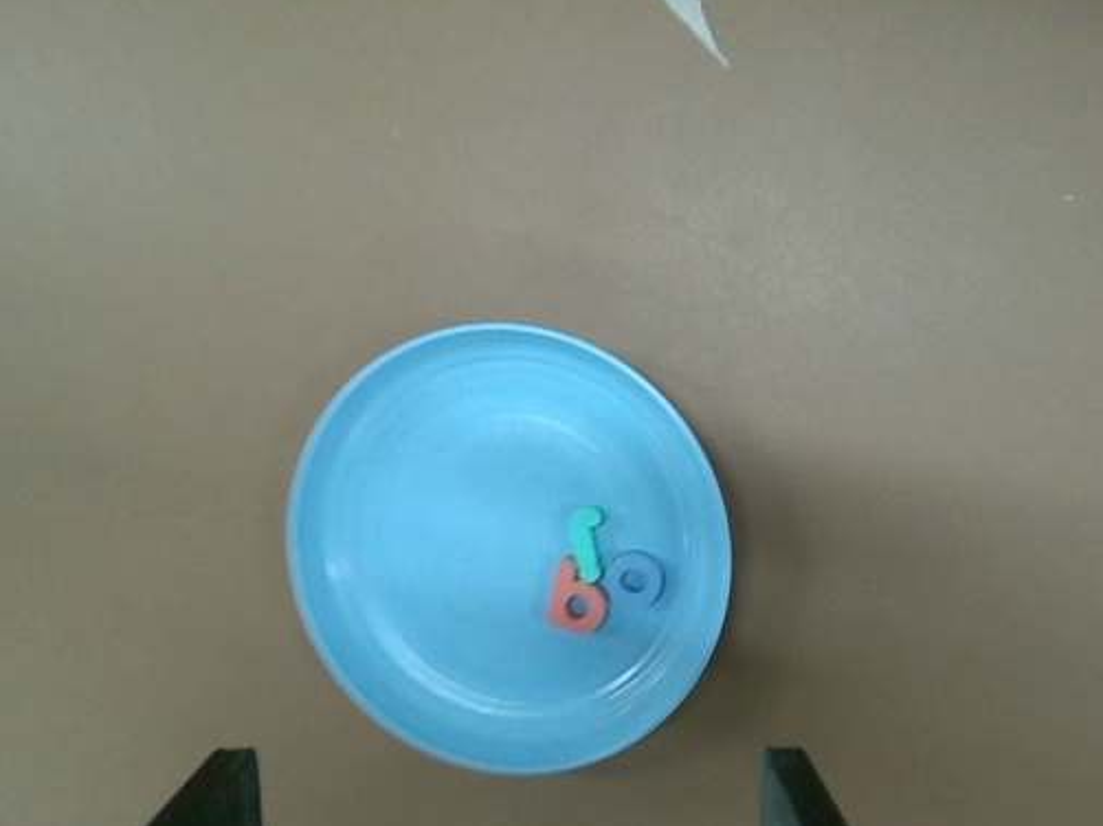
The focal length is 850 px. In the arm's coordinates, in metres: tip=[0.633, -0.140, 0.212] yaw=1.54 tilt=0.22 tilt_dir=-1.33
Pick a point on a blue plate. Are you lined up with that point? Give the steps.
Blue plate: at (451, 466)
Going straight down, the gripper lands at: (645, 516)
Offset right in the image ≈ -0.088 m
Offset up in the image ≈ 0.020 m
Image right, in the arm's axes = (cos(yaw), sin(yaw)) = (cos(1.54), sin(1.54)) = (0.031, 1.000)
Image up, in the arm's axes = (-sin(yaw), cos(yaw)) = (-1.000, 0.031)
Move = offset right × image right + offset up × image up = -0.088 × (0.031, 1.000) + 0.020 × (-1.000, 0.031) = (-0.023, -0.087) m
Target = tip + move = (0.633, -0.140) + (-0.023, -0.087) = (0.610, -0.227) m
Length of the move = √((-0.023)² + (-0.087)²) = 0.090 m
Lined up (within 0.02 m)? 0.090 ≥ 0.02, so no
